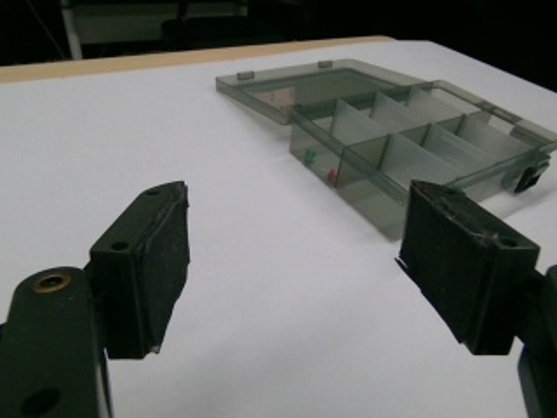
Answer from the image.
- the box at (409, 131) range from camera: 30 cm
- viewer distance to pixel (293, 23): 151 cm
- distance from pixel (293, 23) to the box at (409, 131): 139 cm
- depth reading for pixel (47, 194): 25 cm
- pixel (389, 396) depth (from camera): 18 cm
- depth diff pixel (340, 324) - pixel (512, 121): -15 cm
